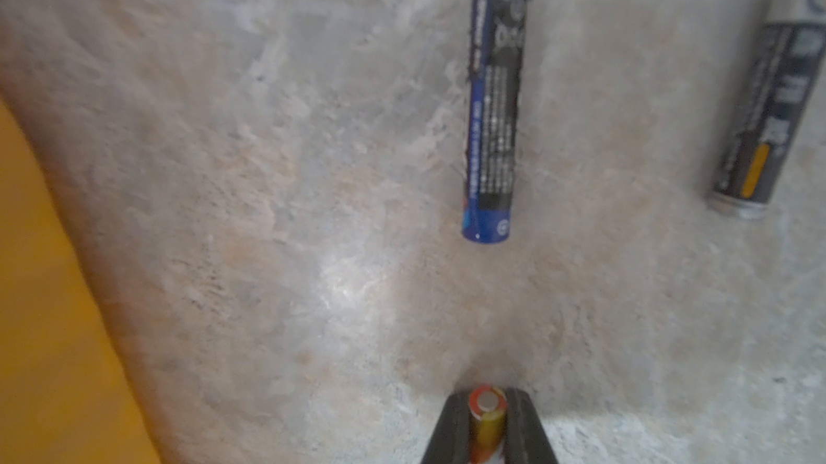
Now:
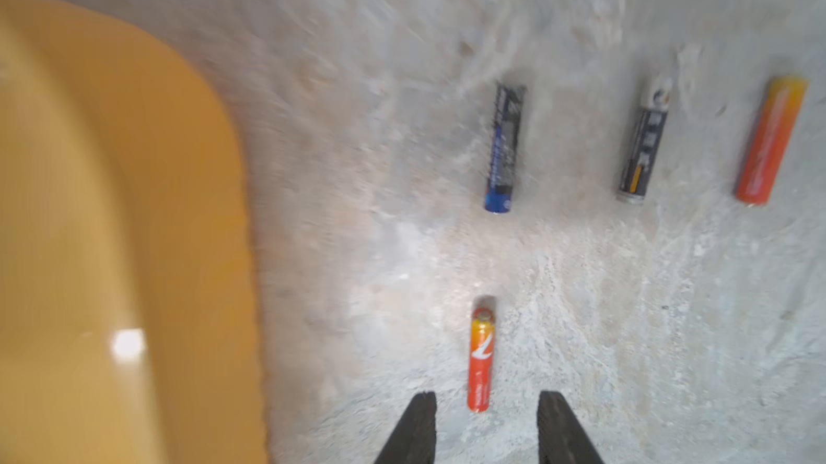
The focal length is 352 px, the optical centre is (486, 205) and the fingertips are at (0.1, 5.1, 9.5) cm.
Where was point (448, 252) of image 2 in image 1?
[410, 302]
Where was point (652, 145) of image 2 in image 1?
[797, 102]
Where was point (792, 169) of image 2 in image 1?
out of view
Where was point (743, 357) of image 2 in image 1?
out of view
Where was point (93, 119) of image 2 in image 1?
out of view
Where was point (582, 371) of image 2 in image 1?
out of view
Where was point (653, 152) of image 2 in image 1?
[797, 116]
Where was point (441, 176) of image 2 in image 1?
[387, 178]
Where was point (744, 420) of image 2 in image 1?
out of view
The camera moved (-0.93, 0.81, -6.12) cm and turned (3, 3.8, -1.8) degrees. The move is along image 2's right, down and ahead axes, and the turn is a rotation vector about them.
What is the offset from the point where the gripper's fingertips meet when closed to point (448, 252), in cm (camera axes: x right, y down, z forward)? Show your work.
Same point in image 1: (410, 302)
Lens distortion: small
With the camera's turn undone = (410, 302) rotated by (-3, -3.8, 1.8) degrees = (380, 321)
Shift in y = 321 - 252 = 69 px
Pixels from centre = 321 - 205 = 116 px
Depth = (focal length * move down - pixels from centre * move ahead) / shift = (352 * 0.81 - 116 * (-6.12)) / 69 = (285.12 - (-709.92)) / 69 = 995.04 / 69 = 14.4 cm
Right of the camera = (x - centre x) * depth / focal length = (448 - 486) * 14.4 / 352 = -1.6 cm
Down from the camera = (y - centre y) * depth / focal length = (252 - 205) * 14.4 / 352 = 1.9 cm
From the fingertips = (right, down, depth) - fingertips = (-1.6, 1.9, 14.4) - (0.1, 5.1, 9.5) = (-1.7, -3.2, 4.9) cm
Between the fingers? no
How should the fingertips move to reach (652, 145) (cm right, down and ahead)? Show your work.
Same point in image 1: (797, 102)
Lens distortion: small
With the camera's turn undone = (797, 102) rotated by (-3, -3.8, 1.8) degrees = (757, 135)
Shift in x = 757 - 652 = 105 px
Pixels from centre = 757 - 486 = 271 px
Depth = (focal length * move right - pixels from centre * move ahead) / shift = (352 * (-0.93) - 271 * (-6.12)) / 105 = (-327.36 - (-1658.52)) / 105 = 1331.16 / 105 = 12.7 cm
Right of the camera: about 6.0 cm
Down from the camera: about -2.0 cm
From the fingertips = (right, down, depth) - fingertips = (6.0, -2.0, 12.7) - (0.1, 5.1, 9.5) = (5.9, -7.1, 3.2) cm
Between the fingers? no
